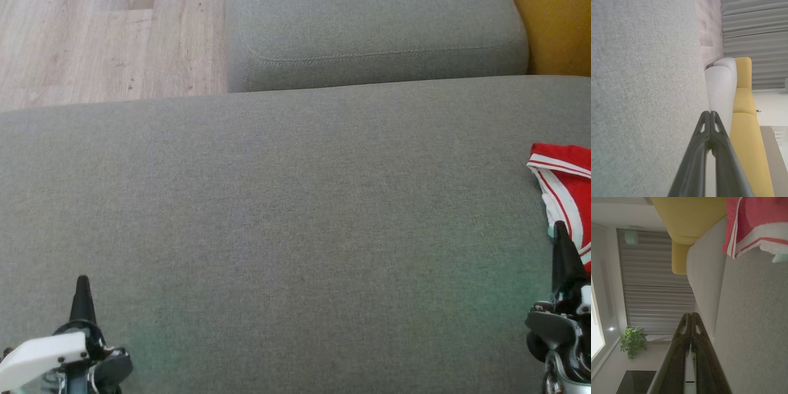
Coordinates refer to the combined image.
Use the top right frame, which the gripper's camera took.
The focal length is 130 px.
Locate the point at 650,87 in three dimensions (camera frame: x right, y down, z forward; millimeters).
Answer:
(-44, -12, 161)

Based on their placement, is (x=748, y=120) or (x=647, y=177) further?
(x=748, y=120)

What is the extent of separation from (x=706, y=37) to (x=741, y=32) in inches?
70.65

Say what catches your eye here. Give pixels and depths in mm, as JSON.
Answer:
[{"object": "grey curtain", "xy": [766, 32], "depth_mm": 2940}]

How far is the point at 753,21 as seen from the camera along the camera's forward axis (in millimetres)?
2977

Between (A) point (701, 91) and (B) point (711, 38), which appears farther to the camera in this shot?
(B) point (711, 38)

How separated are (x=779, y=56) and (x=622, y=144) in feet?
12.321

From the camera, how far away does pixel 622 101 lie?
13.0 cm

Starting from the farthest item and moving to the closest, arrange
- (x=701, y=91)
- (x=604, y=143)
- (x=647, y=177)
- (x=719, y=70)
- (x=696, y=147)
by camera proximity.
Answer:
1. (x=719, y=70)
2. (x=701, y=91)
3. (x=647, y=177)
4. (x=604, y=143)
5. (x=696, y=147)

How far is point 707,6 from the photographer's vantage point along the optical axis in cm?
192.5

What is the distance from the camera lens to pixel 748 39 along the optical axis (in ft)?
10.250

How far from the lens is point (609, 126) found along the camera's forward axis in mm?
119

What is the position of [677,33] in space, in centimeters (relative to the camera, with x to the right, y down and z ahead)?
(-2.0, -10.6, 22.8)

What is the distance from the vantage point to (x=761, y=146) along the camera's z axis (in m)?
1.076

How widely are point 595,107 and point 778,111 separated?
2.633 meters

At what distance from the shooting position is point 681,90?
22.7 cm

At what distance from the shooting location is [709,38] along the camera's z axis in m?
2.008

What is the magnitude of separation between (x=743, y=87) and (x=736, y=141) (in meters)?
1.797
